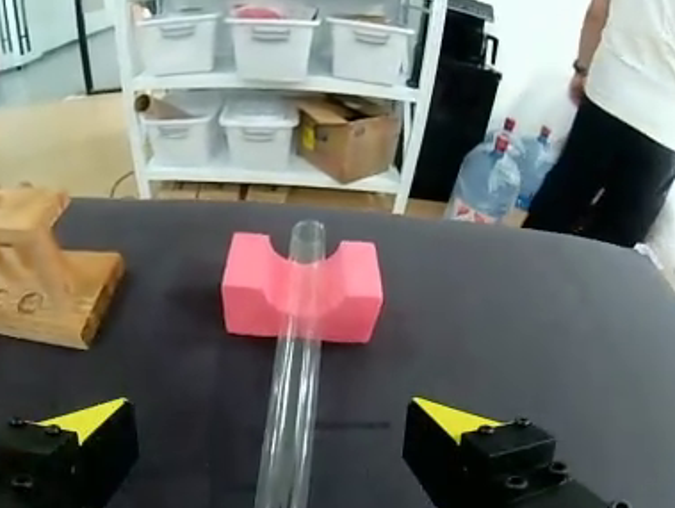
In this image, which is closer: the spot at pixel 485,159 or the pink foam block at 341,303? Tell me briefly.
The pink foam block at 341,303 is nearer.
Estimate how far from the lens the spot at pixel 291,469 is. Tell me briefly.
Around 14 centimeters.
Give the depth of the spot at pixel 553,494 relative to the camera. Tell me briefly.
5 centimeters, roughly.
